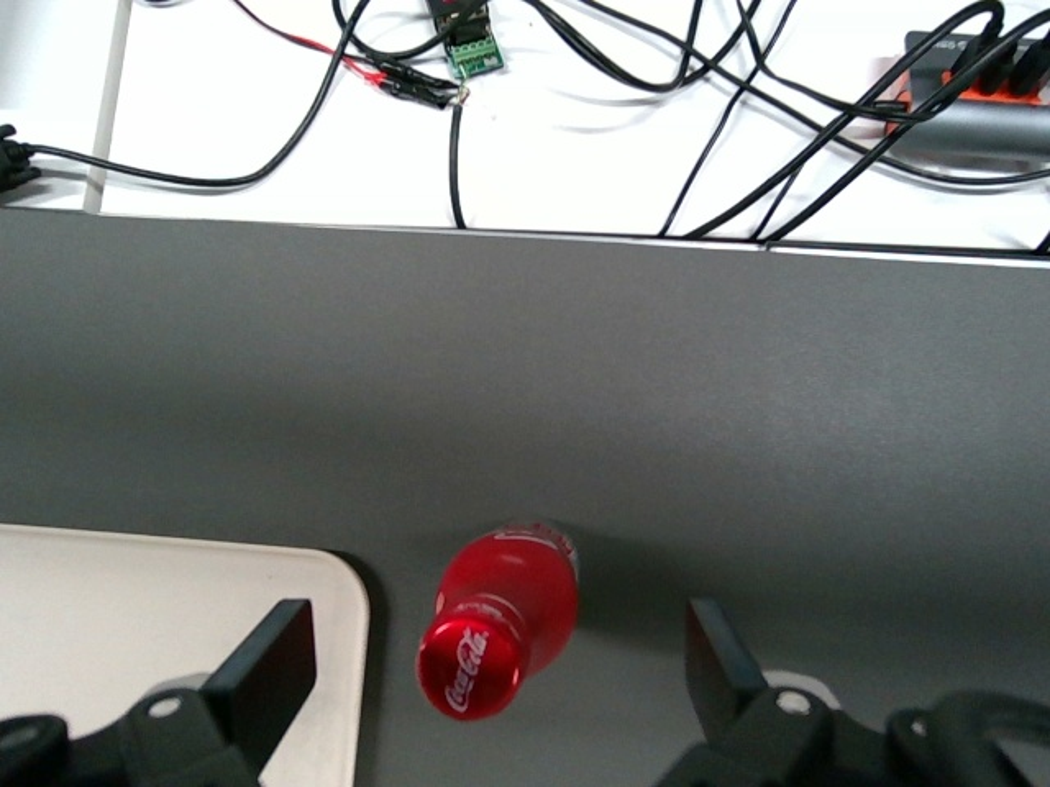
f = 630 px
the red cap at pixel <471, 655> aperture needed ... 27 millimetres
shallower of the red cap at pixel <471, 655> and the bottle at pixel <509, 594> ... the red cap
